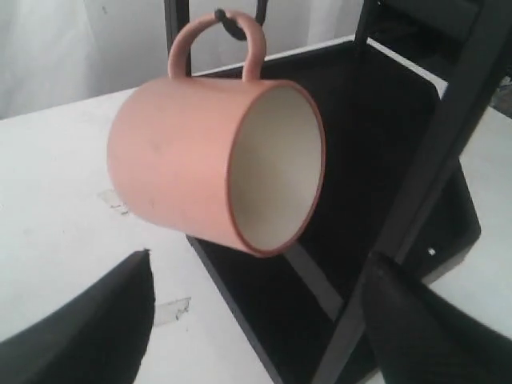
**Question:** You're trying to reach the mug at (218, 159). Move left or right?
**Answer:** left

**Question:** fingertips to the mug at (218, 159), forward component along the approach axis only?
**Answer:** 2.1 in

**Question:** Per the end effector's camera, does it need to go up or down to point at the mug at (218, 159)?
**Answer:** up

